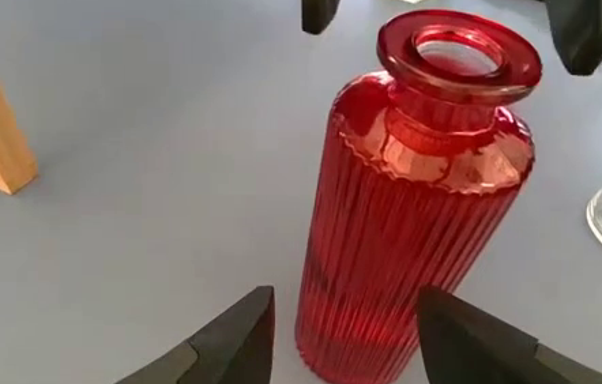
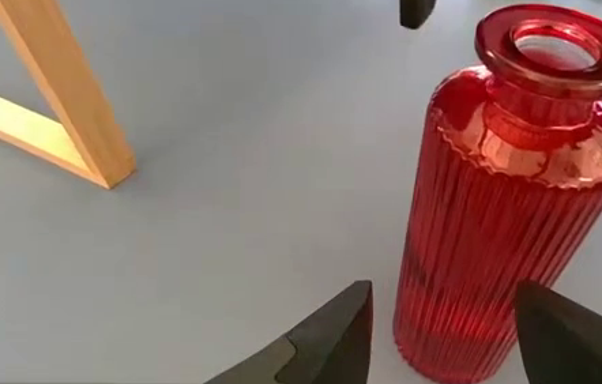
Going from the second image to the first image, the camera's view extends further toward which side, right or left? Right
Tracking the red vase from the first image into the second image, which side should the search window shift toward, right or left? Right
